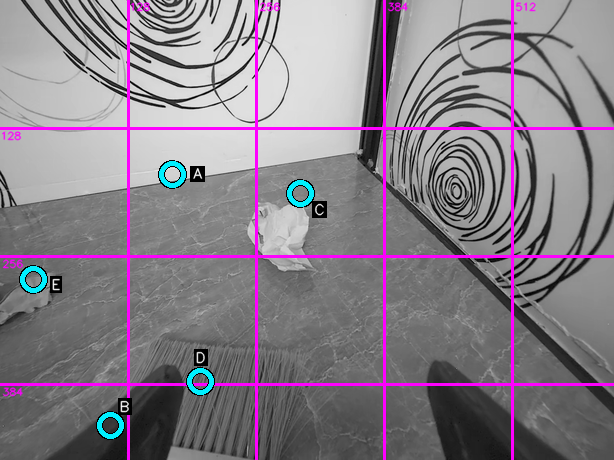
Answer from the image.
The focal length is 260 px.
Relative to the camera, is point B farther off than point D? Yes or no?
no
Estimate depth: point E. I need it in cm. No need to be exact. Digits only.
25
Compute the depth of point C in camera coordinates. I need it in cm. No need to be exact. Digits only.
38
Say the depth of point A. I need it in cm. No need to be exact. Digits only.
45
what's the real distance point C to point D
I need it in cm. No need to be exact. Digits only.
26
